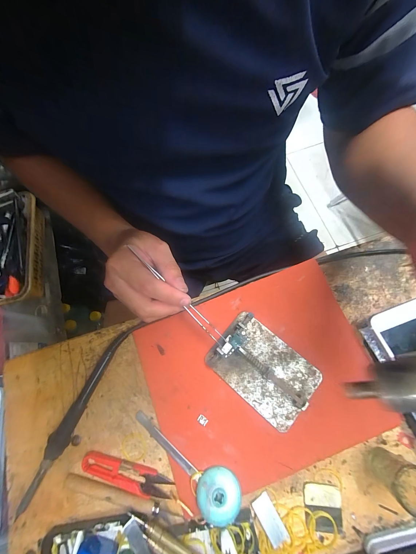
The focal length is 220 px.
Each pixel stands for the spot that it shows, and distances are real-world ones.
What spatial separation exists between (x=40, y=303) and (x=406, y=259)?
67.6 centimetres

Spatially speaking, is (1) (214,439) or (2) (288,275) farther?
(2) (288,275)

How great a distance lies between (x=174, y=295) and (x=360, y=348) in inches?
8.91

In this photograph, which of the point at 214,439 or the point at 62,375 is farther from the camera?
the point at 62,375

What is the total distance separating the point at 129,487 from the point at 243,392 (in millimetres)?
156

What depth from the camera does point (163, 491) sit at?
0.235 metres

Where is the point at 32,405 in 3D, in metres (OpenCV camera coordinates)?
(-0.212, 0.155, 0.264)

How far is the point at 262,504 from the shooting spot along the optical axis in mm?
225

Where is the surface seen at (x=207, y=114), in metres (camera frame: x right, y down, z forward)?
(-0.001, -0.157, 0.211)

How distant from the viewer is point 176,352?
0.271m

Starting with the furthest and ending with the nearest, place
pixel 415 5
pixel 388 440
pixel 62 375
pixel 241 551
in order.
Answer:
1. pixel 62 375
2. pixel 388 440
3. pixel 241 551
4. pixel 415 5

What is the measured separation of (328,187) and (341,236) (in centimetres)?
26.3

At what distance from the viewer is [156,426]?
252 millimetres

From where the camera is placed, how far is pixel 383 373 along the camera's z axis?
4.15 inches

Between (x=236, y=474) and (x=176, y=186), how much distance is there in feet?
1.080

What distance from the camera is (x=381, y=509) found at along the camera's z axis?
0.715 feet

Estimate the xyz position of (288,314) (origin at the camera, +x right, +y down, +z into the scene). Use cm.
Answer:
(10.1, 4.7, 27.2)

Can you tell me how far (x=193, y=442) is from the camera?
0.795 ft

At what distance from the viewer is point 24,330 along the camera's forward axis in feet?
1.275

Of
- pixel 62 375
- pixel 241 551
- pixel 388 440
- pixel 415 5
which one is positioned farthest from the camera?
pixel 62 375

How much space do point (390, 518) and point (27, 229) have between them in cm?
71.1

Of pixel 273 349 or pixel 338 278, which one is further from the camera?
pixel 338 278

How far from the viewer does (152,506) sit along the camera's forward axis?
224 millimetres
